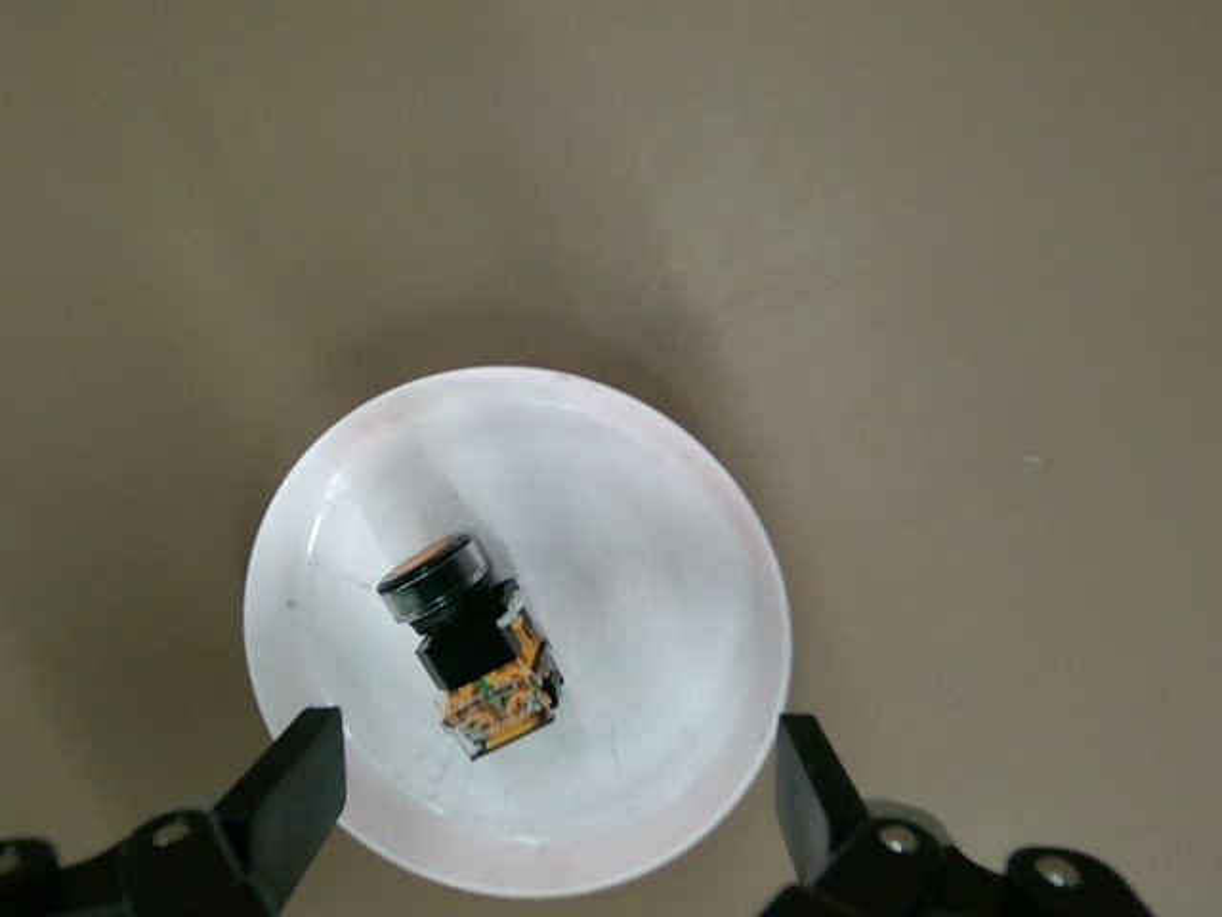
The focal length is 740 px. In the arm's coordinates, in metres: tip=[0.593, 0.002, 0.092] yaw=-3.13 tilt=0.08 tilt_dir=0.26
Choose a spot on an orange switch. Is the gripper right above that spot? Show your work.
Orange switch: at (468, 644)
Spot straight below the gripper: (601, 602)
Gap right in the picture ≈ -0.039 m
Gap up in the picture ≈ -0.005 m
Picture right, in the arm's axes = (cos(yaw), sin(yaw)) = (cos(-3.13), sin(-3.13)) = (-1.000, -0.012)
Picture up, in the arm's axes = (-sin(yaw), cos(yaw)) = (0.012, -1.000)
Move = gap right * picture right + gap up * picture up = -0.039 * (-1.000, -0.012) + (-0.005) * (0.012, -1.000) = (0.039, 0.005) m
New position = tip + move = (0.593, 0.002) + (0.039, 0.005) = (0.632, 0.007) m
Length of the move = sqrt(0.039^2 + 0.005^2) = 0.039 m
Lined up (within 0.02 m)? 0.039 >= 0.02, so no
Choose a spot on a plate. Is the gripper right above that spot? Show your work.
Plate: at (650, 554)
Spot straight below the gripper: (601, 602)
Gap right in the picture ≈ 0.016 m
Gap up in the picture ≈ 0.018 m
Picture right, in the arm's axes = (cos(yaw), sin(yaw)) = (cos(-3.13), sin(-3.13)) = (-1.000, -0.012)
Picture up, in the arm's axes = (-sin(yaw), cos(yaw)) = (0.012, -1.000)
Move = gap right * picture right + gap up * picture up = 0.016 * (-1.000, -0.012) + 0.018 * (0.012, -1.000) = (-0.016, -0.018) m
New position = tip + move = (0.593, 0.002) + (-0.016, -0.018) = (0.577, -0.016) m
Length of the move = sqrt((-0.016)^2 + (-0.018)^2) = 0.024 m
Lined up (within 0.02 m)? 0.024 >= 0.02, so no
